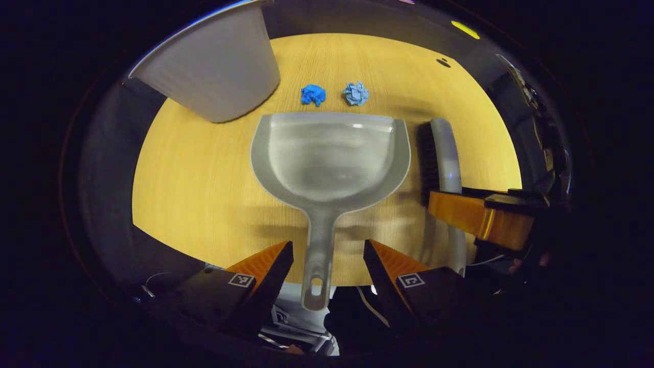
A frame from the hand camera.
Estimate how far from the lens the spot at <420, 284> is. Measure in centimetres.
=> about 6.3 cm
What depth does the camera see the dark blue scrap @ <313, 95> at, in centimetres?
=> about 20.9 cm
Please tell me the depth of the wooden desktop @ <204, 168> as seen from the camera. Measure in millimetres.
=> about 221 mm
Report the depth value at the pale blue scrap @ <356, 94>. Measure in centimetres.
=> about 20.0 cm
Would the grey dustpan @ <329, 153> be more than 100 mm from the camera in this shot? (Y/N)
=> Y
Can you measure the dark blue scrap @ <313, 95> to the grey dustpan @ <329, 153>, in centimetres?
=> about 10.9 cm
